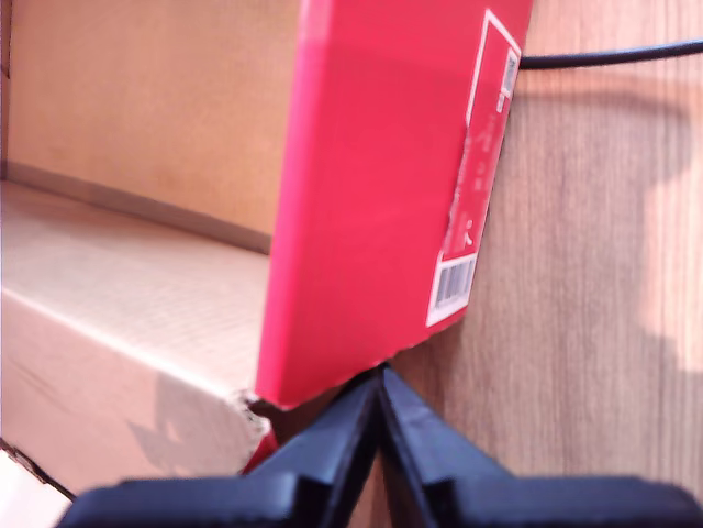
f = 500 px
(1) Which of these two is further from the camera: the surface at <420, 318>, the surface at <591, 154>?
Solution: The surface at <591, 154> is the more distant one.
(2) Which of these two is further from the camera: the surface at <669, 80>, the surface at <22, 153>?
Solution: The surface at <22, 153> is the more distant one.
(3) Which of these two is further from the camera: the surface at <289, 458>, the surface at <613, 286>?
Solution: The surface at <613, 286> is the more distant one.
(4) What's the range from the camera to the surface at <479, 267> (meters)? Roughly is fine.
Solution: The surface at <479, 267> sits about 0.19 meters away.
(5) What is the direct line distance between the surface at <289, 458> and the surface at <613, 286> (meters)? Roughly is fine.
Solution: Best guess: 0.13 meters.
